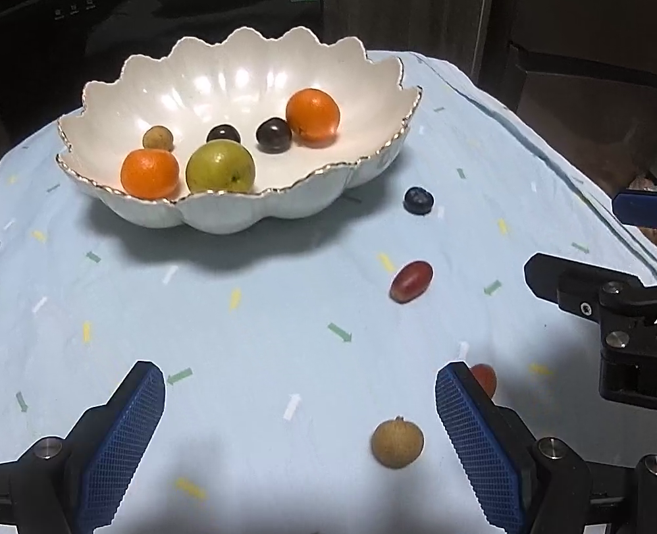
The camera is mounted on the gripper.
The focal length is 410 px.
How far is the surface at (512, 300) from where the picture was taken? Give it in cm.
23.4
Can you estimate how far the surface at (280, 407) is from the surface at (191, 479)? Give it in cm.
5.7
Between the surface at (540, 359) and the surface at (375, 4), how much farther out is the latter? Give it in cm.
36.6
